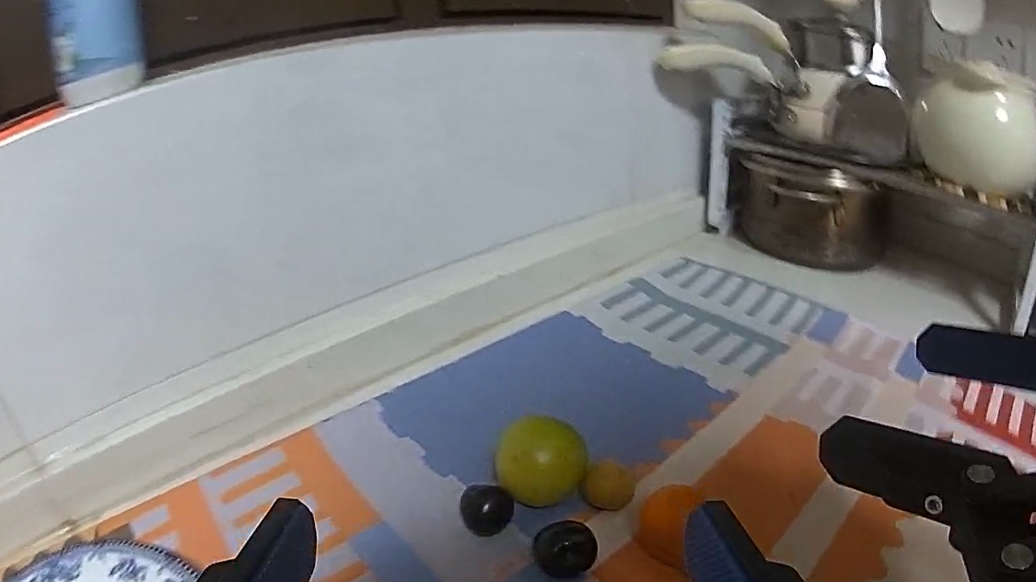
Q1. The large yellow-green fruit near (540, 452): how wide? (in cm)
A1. 4.8cm.

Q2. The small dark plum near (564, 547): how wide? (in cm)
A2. 3.0cm.

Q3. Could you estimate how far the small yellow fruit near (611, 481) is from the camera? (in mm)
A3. 288mm.

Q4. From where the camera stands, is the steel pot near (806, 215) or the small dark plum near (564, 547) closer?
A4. The small dark plum.

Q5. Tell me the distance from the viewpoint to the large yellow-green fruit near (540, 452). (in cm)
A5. 28.6cm.

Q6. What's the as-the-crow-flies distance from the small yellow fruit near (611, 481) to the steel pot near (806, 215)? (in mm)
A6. 419mm.

